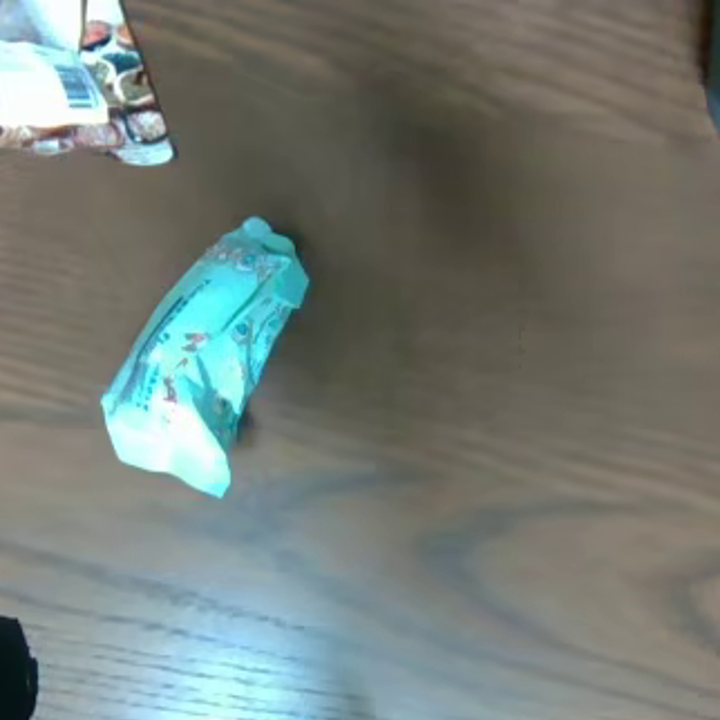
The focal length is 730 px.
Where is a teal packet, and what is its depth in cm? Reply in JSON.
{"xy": [184, 383], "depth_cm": 28.1}
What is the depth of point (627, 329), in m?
0.354
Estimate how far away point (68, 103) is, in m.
0.320
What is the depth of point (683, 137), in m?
0.369
